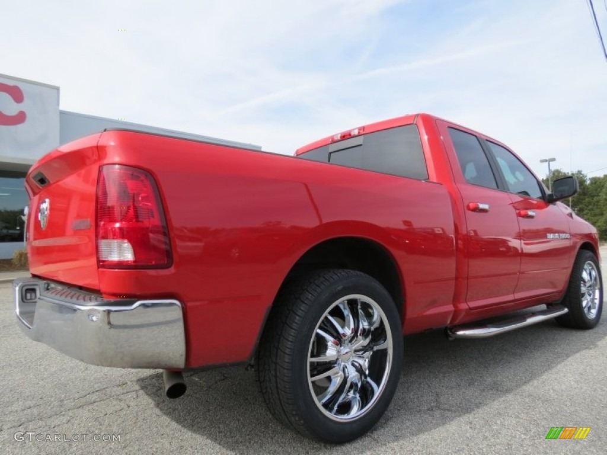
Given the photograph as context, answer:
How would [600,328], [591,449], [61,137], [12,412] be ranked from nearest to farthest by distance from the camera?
[591,449] < [12,412] < [600,328] < [61,137]

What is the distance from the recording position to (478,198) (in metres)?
2.96

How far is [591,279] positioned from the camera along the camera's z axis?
455 centimetres

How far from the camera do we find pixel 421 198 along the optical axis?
2551 mm

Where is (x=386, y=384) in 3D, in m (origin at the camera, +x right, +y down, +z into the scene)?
(0.45, 0.86, 2.21)

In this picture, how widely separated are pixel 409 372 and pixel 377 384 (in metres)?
0.91

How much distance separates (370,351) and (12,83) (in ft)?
43.9

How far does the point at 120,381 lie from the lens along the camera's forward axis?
284cm

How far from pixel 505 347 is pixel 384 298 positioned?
2157mm

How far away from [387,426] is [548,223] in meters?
2.62

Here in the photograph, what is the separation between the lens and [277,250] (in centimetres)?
182

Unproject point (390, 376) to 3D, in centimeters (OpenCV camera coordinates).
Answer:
(48, 82, 222)

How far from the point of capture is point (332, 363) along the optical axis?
2.10m

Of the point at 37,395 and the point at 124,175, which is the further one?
the point at 37,395

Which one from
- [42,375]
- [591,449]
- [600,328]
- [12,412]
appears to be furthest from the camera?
[600,328]

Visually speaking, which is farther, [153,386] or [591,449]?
[153,386]

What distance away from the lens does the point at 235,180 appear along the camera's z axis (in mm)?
1755

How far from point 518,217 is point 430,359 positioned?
1.38 metres

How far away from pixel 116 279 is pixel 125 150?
51 cm

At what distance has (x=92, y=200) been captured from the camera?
165 cm

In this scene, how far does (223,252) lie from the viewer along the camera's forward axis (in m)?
1.68

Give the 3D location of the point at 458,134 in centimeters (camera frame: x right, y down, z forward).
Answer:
(125, -75, 326)
